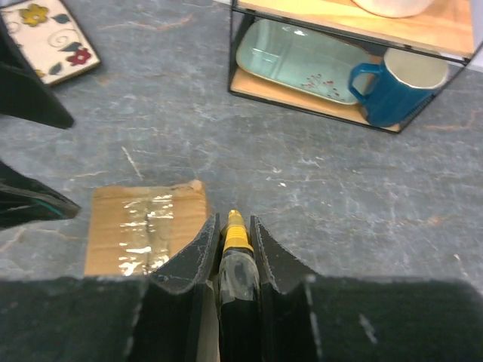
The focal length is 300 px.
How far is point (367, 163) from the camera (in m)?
0.47
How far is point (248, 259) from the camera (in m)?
0.10
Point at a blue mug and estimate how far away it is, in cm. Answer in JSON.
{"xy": [406, 78], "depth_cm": 37.5}
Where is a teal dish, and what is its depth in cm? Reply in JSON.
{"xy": [303, 59], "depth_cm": 51.2}
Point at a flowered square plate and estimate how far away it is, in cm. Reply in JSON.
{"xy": [50, 41], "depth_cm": 52.2}
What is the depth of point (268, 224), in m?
0.42
